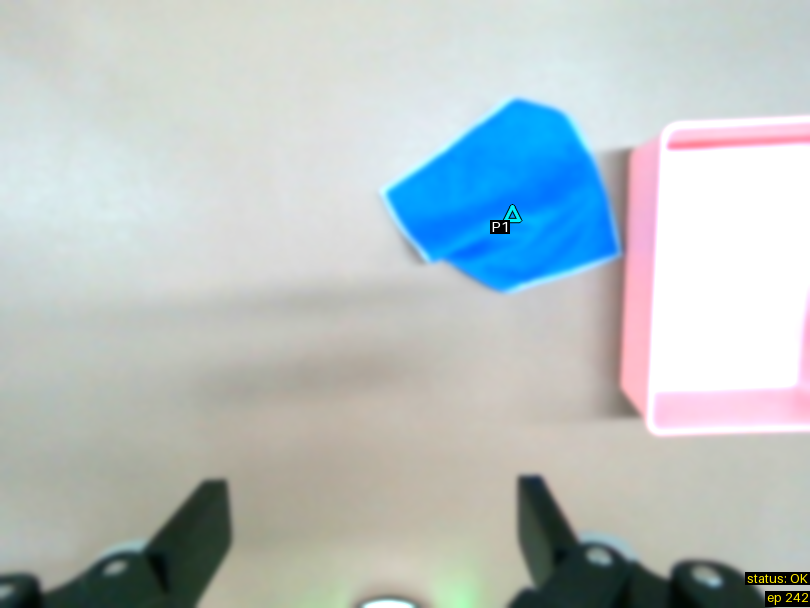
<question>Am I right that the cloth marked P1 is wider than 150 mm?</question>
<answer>yes</answer>
